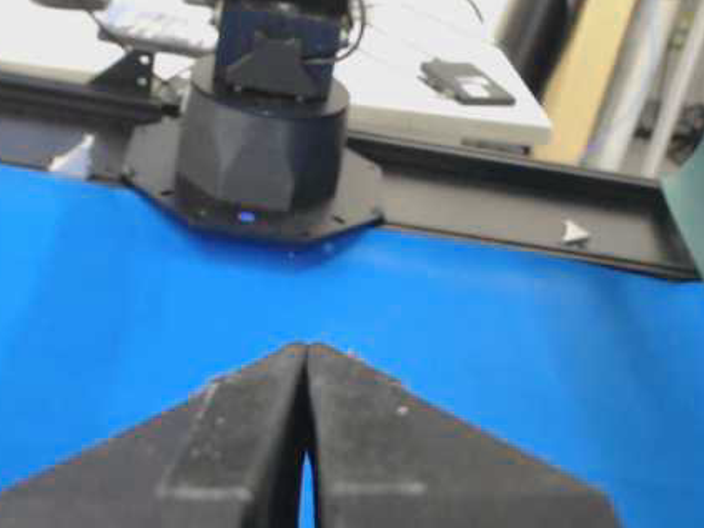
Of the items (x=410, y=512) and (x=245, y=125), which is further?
(x=245, y=125)

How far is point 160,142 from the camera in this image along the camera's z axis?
0.846 metres

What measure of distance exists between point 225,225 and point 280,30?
0.466 feet

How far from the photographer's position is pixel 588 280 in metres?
0.815

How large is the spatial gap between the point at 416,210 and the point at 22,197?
0.302 meters

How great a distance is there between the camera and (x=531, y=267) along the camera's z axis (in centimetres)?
81.6

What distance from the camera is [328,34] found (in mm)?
767

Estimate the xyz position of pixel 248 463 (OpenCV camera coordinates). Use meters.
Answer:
(-0.010, 0.019, 0.102)

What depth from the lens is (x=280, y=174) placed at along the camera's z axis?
2.549 ft

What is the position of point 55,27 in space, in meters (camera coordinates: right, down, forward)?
(-0.307, -0.245, 1.127)

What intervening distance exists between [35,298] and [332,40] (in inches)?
10.80

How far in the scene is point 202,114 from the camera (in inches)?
30.55

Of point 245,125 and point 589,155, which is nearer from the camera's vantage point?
point 245,125

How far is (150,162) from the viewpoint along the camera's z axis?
81.5 cm

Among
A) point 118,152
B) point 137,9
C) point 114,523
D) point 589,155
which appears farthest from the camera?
point 589,155

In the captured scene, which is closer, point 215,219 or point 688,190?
point 215,219

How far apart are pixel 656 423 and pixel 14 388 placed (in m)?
0.388

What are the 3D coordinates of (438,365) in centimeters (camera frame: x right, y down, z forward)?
(5.5, 6.4, 68.6)

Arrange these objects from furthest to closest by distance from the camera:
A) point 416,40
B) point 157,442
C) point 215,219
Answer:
point 416,40 > point 215,219 > point 157,442

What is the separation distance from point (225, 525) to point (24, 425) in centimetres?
50.9

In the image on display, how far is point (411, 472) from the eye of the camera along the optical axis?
0.327 ft

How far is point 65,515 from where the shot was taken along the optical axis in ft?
0.282

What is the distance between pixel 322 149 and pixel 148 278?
16.4 centimetres
